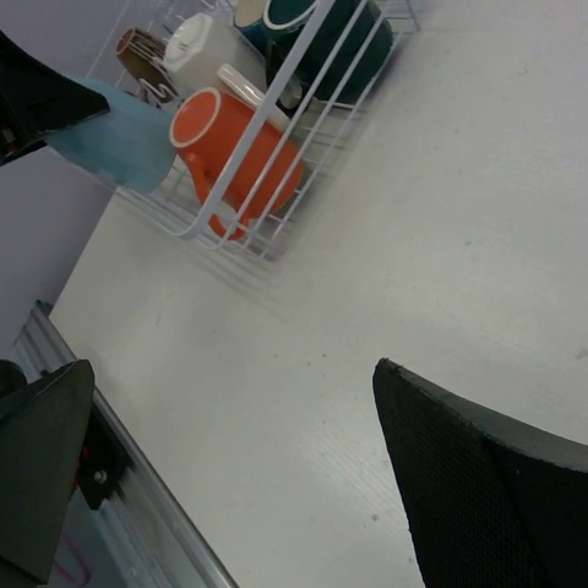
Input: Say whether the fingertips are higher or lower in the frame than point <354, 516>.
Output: higher
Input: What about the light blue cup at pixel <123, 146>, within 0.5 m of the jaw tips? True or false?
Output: true
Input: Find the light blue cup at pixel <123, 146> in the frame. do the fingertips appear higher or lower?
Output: lower
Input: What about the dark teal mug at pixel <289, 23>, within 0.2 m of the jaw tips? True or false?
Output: false
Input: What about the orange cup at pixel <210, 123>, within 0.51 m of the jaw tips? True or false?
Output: true
